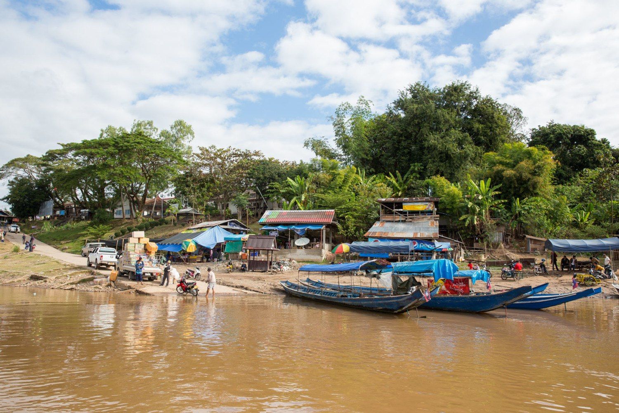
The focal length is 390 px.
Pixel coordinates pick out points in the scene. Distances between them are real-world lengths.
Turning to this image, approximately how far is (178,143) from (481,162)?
3329 centimetres

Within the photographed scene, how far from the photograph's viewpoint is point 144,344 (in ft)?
28.9

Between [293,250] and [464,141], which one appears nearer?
[293,250]

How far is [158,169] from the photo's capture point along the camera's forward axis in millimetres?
42406

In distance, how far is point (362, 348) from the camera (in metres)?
9.26

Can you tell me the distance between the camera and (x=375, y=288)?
57.0ft

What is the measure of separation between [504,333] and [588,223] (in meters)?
22.9

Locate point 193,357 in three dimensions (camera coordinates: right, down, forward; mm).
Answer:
(-2324, 3017, 7891)

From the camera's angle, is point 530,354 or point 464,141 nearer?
point 530,354

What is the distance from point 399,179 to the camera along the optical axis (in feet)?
123

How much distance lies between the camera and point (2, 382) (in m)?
6.16

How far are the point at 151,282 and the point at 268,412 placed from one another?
54.1ft

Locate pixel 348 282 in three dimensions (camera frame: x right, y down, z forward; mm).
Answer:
(2128, 4198, 21750)

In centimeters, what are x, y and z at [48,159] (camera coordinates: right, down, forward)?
(-3168, -568, 4788)

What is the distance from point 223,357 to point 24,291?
14.9m

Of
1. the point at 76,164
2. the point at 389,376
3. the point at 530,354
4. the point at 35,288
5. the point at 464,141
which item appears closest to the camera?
the point at 389,376

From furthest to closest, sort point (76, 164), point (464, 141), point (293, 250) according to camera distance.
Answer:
point (76, 164)
point (464, 141)
point (293, 250)

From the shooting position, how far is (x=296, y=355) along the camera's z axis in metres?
8.40

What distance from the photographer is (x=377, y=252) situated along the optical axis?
23953 millimetres

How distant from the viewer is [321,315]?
1396 centimetres

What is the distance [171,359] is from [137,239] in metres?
17.9

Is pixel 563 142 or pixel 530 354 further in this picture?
pixel 563 142

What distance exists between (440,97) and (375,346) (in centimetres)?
3392
